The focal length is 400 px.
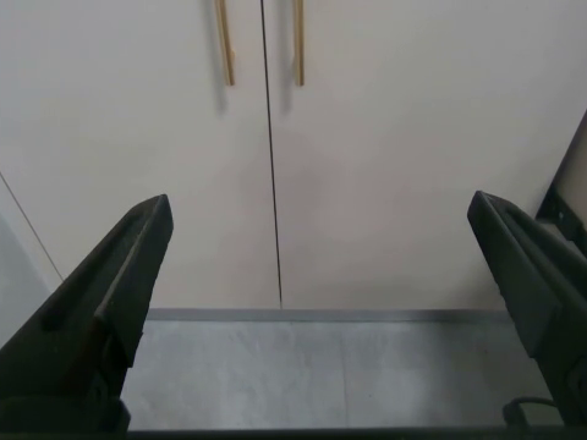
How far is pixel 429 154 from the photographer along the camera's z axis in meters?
0.576

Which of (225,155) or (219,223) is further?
(219,223)

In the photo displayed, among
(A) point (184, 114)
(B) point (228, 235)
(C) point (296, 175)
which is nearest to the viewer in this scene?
(A) point (184, 114)

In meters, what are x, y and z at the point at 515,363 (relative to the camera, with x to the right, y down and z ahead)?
(0.471, 0.305, 0.844)

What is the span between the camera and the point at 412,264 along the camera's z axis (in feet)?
2.377

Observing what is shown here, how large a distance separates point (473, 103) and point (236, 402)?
67.8cm

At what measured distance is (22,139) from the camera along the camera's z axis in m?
0.555

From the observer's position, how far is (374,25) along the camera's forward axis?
1.516ft

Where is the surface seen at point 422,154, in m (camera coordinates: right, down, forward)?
(0.184, -0.093, 0.576)

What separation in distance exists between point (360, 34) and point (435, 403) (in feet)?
2.290

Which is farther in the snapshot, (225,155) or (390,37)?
(225,155)

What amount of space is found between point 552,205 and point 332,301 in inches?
16.34

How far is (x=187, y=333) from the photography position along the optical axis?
0.906 meters

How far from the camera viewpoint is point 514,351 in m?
0.859

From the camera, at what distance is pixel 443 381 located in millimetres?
823

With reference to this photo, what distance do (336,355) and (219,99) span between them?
59.5 cm

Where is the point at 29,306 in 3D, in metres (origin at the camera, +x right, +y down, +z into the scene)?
(-0.466, 0.153, 0.705)

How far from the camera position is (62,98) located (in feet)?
1.697

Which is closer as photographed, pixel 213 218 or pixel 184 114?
pixel 184 114

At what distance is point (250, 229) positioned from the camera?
0.670 metres

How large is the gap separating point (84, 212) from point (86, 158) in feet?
0.348

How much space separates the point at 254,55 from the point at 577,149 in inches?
18.84

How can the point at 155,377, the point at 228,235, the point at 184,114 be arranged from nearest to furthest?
the point at 184,114 → the point at 228,235 → the point at 155,377
